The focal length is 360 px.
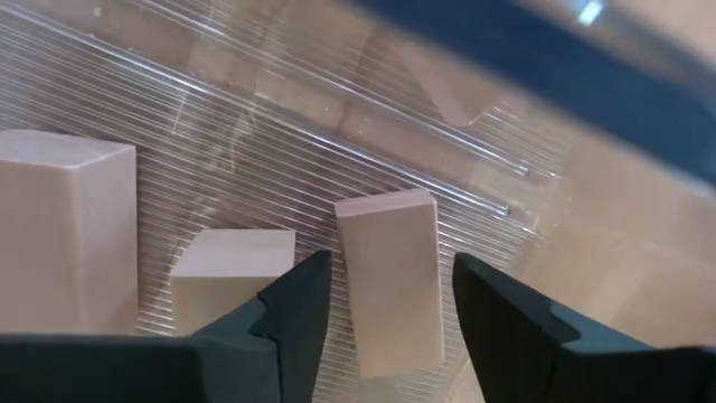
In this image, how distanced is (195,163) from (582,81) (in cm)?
12.2

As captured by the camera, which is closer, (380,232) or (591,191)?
(380,232)

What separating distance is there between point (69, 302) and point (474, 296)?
9.5cm

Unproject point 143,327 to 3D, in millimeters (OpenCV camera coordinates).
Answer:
(-73, 41, 120)

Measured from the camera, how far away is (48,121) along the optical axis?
9.5 centimetres

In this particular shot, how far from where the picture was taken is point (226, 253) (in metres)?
0.10

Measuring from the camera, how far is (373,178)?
114 millimetres

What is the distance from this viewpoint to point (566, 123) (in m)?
0.12

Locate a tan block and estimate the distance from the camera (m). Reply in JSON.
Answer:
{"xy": [389, 279], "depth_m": 0.107}

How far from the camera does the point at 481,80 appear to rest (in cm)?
11.0

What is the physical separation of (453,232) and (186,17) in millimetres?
101

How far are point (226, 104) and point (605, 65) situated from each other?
0.12 metres

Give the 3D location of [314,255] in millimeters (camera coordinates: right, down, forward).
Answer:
(-13, 14, 99)

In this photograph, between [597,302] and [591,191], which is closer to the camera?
[591,191]

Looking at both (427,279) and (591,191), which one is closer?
(427,279)

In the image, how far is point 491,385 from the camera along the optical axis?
8.1cm

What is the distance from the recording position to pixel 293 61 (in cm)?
9.7

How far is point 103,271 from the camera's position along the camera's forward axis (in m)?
0.09
